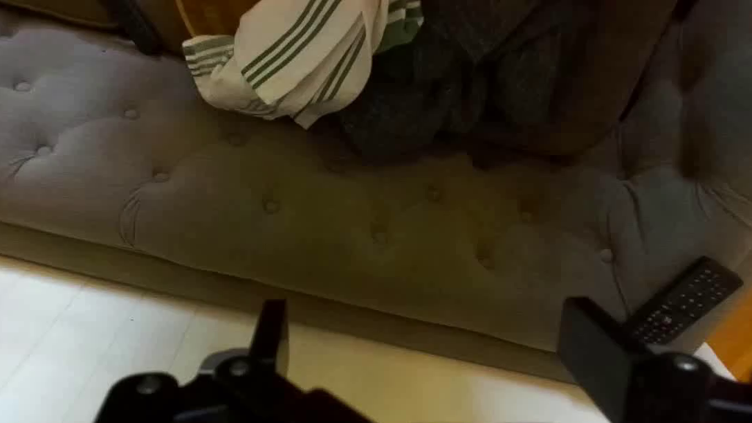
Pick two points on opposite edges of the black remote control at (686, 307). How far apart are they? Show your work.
True span ≈ 6.0 cm
Edges: (667, 283), (697, 321)
Span in the image = √((697 - 667)² + (321 - 283)²) = 48 px
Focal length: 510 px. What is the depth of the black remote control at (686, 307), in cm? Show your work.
Depth = focal length × true span / span in the image = 510 × 6.0 / 48 = 63.8 cm
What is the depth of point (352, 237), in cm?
69.9
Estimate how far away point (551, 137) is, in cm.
81.2
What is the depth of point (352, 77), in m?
0.651
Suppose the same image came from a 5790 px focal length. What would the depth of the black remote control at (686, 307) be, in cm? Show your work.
Depth = focal length × true span / span in the image = 5790 × 6.0 / 48 = 723.8 cm
